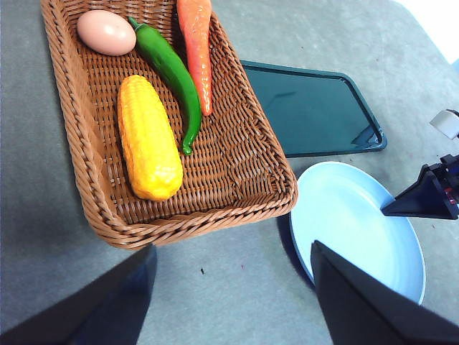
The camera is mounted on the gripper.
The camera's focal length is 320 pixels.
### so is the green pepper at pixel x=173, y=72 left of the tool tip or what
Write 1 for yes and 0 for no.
1

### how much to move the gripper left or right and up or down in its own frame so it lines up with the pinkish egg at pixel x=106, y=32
Aligning the claw with the pinkish egg at pixel x=106, y=32 in the end effector's frame takes 14.1 cm to the left and 8.9 cm up.

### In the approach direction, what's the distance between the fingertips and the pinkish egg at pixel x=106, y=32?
28.2 cm.

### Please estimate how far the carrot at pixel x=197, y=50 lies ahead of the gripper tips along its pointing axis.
31.1 cm in the pointing direction.

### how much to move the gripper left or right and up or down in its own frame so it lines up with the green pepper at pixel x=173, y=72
In the end effector's frame, pointing the fingers straight at the green pepper at pixel x=173, y=72 calls for a shift of 7.3 cm to the left and 4.8 cm up.

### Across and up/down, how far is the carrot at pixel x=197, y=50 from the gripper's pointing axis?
Aligning the claw with the carrot at pixel x=197, y=50 in gripper coordinates takes 4.6 cm to the left and 7.1 cm up.

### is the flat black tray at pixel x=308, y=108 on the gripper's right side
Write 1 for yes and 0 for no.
1

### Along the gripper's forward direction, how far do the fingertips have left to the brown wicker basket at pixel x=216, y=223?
About 13.1 cm along the axis.

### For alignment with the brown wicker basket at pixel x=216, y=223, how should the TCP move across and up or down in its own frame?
The gripper should go 1.7 cm to the left and 6.2 cm down.

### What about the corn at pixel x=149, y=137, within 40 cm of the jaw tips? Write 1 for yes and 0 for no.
1

